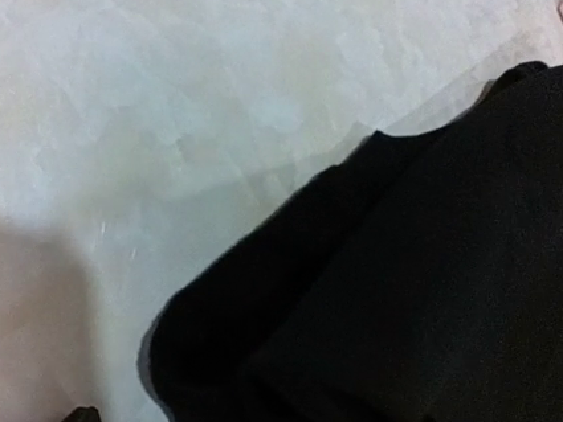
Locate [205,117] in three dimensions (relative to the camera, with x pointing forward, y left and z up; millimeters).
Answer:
(121, 21, 26)

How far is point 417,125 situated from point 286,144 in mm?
69

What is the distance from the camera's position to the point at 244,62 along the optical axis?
131 millimetres

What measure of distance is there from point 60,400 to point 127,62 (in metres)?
0.087

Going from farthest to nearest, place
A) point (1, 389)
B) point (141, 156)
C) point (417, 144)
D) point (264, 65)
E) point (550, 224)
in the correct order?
point (550, 224), point (417, 144), point (264, 65), point (141, 156), point (1, 389)

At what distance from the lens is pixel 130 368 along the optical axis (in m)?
0.101

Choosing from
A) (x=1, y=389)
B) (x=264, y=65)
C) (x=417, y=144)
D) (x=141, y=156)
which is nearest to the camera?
(x=1, y=389)

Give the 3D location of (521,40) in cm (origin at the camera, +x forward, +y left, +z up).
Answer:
(26.3, -16.5, 11.4)

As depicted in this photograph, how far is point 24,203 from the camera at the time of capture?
0.091 metres

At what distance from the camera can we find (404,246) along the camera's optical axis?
0.408ft

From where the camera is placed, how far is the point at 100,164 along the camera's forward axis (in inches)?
4.05

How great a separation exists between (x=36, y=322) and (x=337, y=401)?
0.070 meters

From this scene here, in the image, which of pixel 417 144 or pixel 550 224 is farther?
pixel 550 224

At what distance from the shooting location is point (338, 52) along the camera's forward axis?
0.508 ft

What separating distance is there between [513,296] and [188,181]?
145 mm

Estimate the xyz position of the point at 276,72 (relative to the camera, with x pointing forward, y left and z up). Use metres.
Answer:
(0.137, 0.001, 0.044)

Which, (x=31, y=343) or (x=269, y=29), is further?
(x=269, y=29)

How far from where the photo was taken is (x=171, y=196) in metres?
0.113

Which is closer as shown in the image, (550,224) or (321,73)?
(321,73)

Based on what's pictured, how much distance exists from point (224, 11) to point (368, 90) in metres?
0.062

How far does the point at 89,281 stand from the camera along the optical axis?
0.099 meters

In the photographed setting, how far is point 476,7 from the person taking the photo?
22.9cm

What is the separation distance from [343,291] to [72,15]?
100 mm
